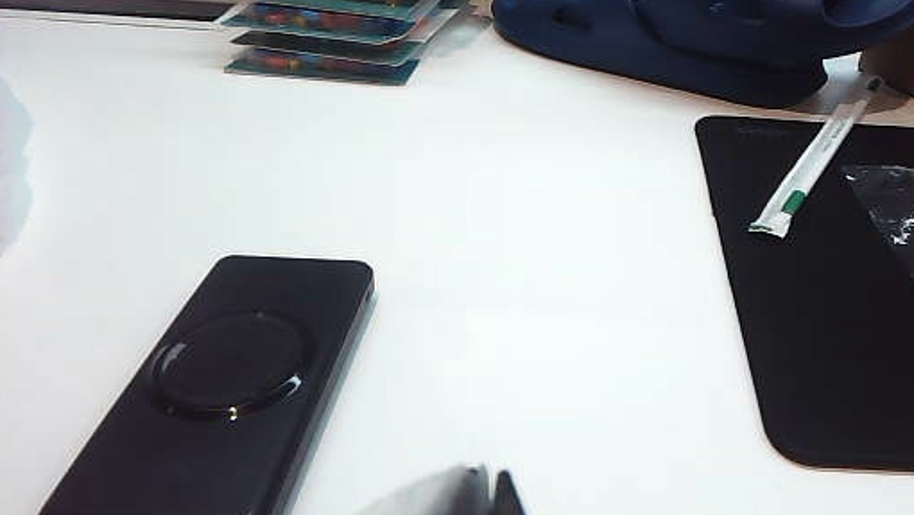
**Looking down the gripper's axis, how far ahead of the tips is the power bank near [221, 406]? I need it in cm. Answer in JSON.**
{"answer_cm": 13.1}

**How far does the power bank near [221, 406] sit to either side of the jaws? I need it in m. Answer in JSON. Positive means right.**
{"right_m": -0.110}

